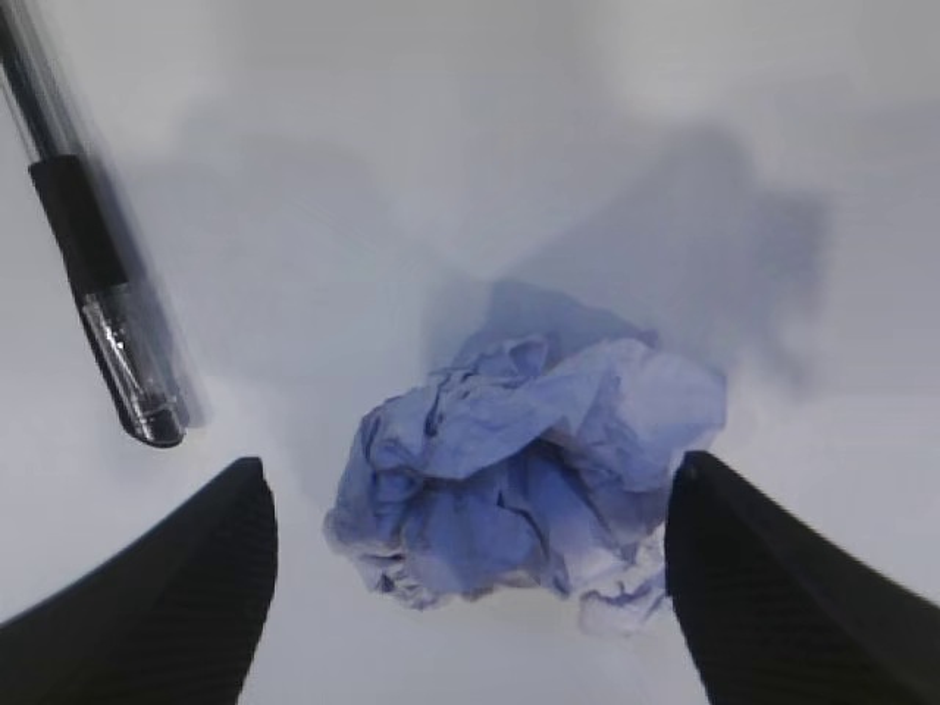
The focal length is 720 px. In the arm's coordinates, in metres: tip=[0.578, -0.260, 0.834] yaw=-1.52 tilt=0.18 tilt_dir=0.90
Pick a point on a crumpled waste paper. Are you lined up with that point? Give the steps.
Crumpled waste paper: at (529, 470)
Going straight down, the gripper lands at: (466, 475)
Offset right in the image ≈ 0.010 m
Offset up in the image ≈ 0.000 m
Image right, in the arm's axes = (cos(yaw), sin(yaw)) = (cos(-1.52), sin(-1.52)) = (0.051, -0.999)
Image up, in the arm's axes = (-sin(yaw), cos(yaw)) = (0.999, 0.051)
Move = offset right · image right + offset up · image up = 0.010 · (0.051, -0.999) + 0.000 · (0.999, 0.051) = (0.001, -0.010) m
Goal = tip + move = (0.578, -0.260) + (0.001, -0.010) = (0.579, -0.270) m
Distance to move = √(0.001² + (-0.010)²) = 0.010 m
Lined up (within 0.02 m)? 0.010 < 0.02, so yes
